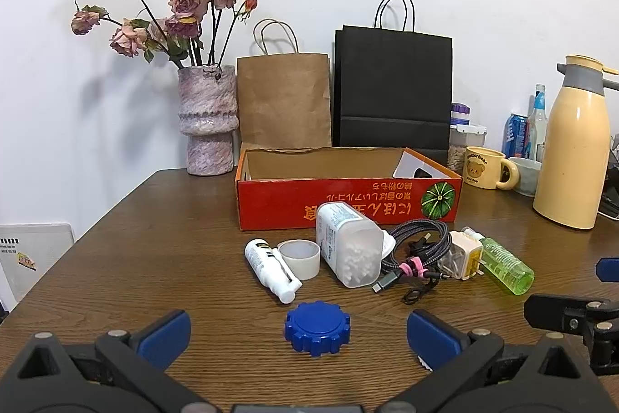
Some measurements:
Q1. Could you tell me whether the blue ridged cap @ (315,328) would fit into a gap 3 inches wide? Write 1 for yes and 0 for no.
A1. 1

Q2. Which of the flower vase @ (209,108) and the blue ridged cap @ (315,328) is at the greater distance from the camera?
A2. flower vase

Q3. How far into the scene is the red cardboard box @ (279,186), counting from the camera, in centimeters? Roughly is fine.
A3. 44

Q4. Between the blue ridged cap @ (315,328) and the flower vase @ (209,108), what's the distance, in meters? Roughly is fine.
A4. 0.54

